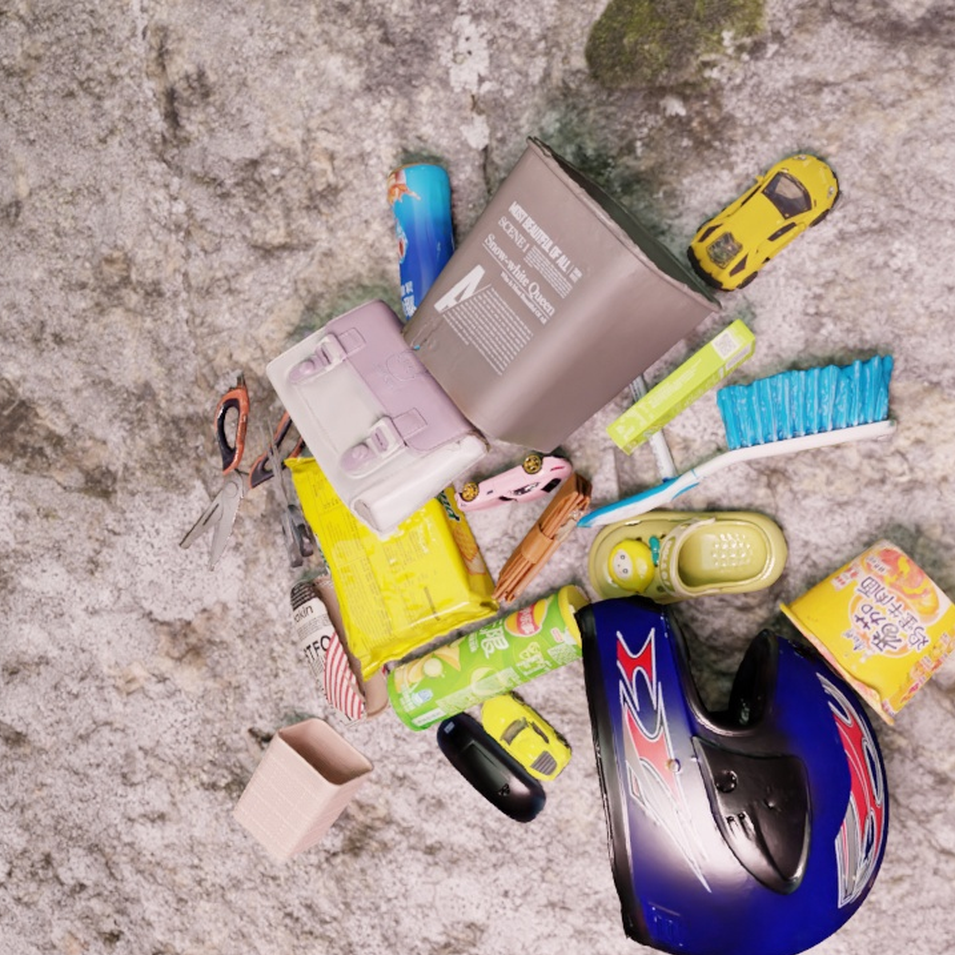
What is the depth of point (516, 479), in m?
1.197
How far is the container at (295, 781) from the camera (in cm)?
127.0
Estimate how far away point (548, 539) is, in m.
1.162
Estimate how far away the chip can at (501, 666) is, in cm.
120.8
